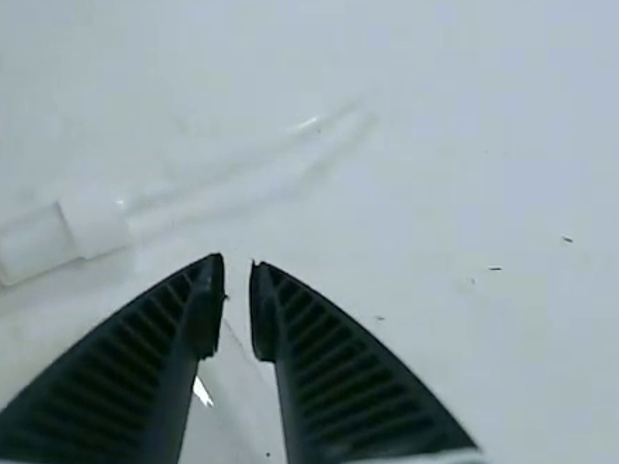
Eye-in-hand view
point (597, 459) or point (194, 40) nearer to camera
point (597, 459)

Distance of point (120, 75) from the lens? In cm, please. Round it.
24 centimetres

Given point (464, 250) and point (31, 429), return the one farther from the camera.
point (464, 250)

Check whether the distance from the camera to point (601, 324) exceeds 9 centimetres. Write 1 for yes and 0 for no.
1

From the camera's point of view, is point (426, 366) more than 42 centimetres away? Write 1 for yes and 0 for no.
0

